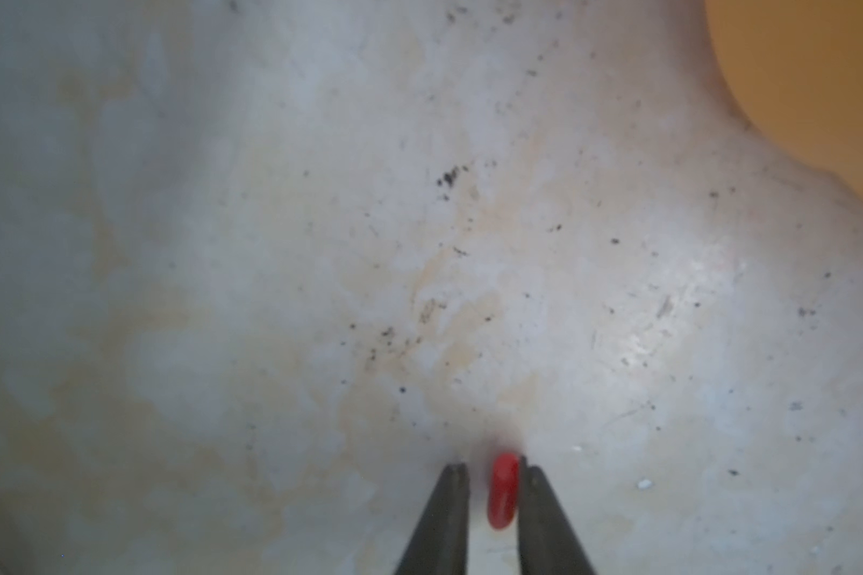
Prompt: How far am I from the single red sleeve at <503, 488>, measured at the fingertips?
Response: 0.7 centimeters

